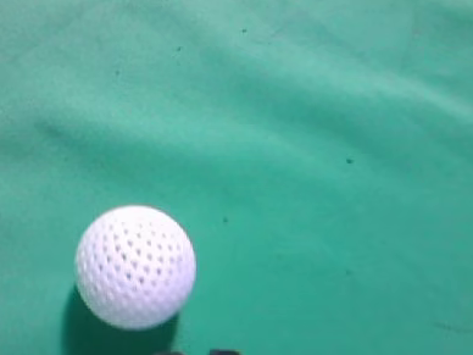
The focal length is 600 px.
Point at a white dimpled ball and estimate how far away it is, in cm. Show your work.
Pixel: (134, 254)
Edge pixels: (135, 205), (135, 328)
Size in the image = 328 - 205 = 123 px
True size ~ 3.9 cm
Depth = focal length * true size / size in the image = 600 * 3.9 / 123 = 19.0 cm
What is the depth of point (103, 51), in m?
0.229
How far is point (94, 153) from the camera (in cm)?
22.5
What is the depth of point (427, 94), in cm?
23.9
